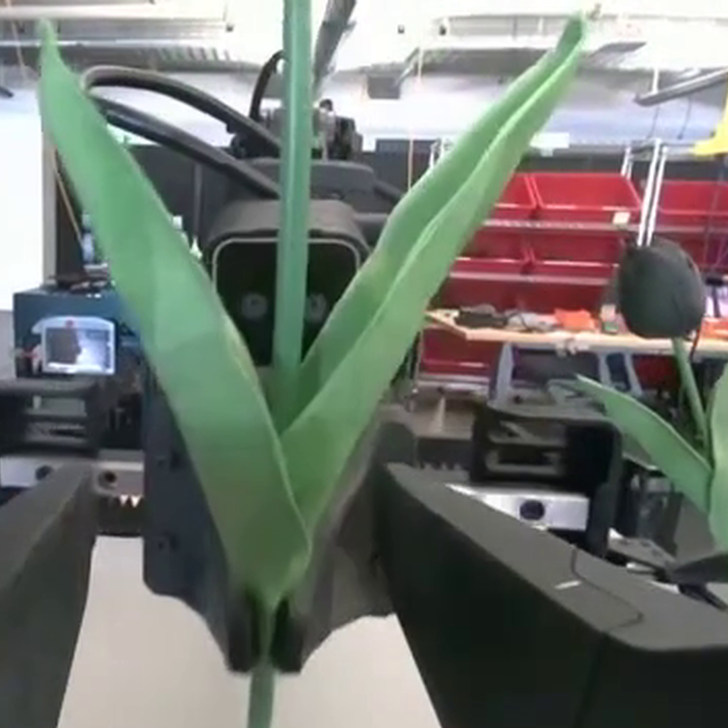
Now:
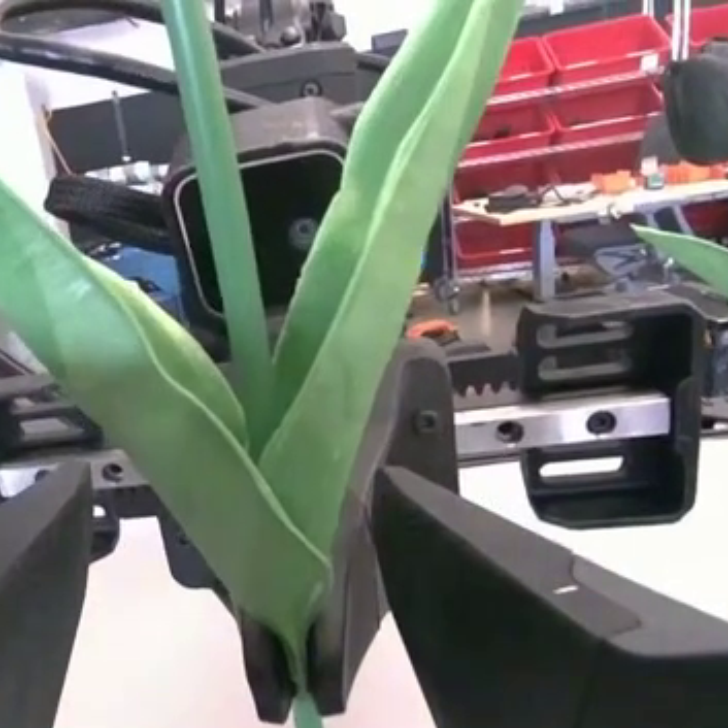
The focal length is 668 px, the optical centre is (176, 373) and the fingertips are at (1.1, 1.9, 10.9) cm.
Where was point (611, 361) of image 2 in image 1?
[547, 464]
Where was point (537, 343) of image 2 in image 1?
[488, 437]
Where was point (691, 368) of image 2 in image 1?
[608, 476]
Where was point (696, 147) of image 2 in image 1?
[637, 320]
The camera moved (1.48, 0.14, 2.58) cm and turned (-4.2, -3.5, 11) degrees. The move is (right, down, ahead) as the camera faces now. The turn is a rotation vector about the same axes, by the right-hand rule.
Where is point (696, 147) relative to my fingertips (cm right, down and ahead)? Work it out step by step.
Match in image 1: (637, 320)
Lens distortion: small
Corrected for the turn = (637, 320) rotated by (4.2, 3.5, -11) degrees = (682, 170)
Disparity in y = 170 - 147 = 23 px
Pixels from centre = 170 - 373 = -203 px
Depth = (focal length * move down - pixels from centre * move ahead) / disparity = (668 * 0.14 - (-203) * 2.58) / 23 = (93.52 - (-523.74)) / 23 = 617.26 / 23 = 26.8 cm
Right of the camera: about 21.1 cm
Down from the camera: about -9.2 cm
From the fingertips = (right, down, depth) - fingertips = (21.1, -9.2, 26.8) - (1.1, 1.9, 10.9) = (20.0, -11.1, 15.9) cm
Between the fingers? no
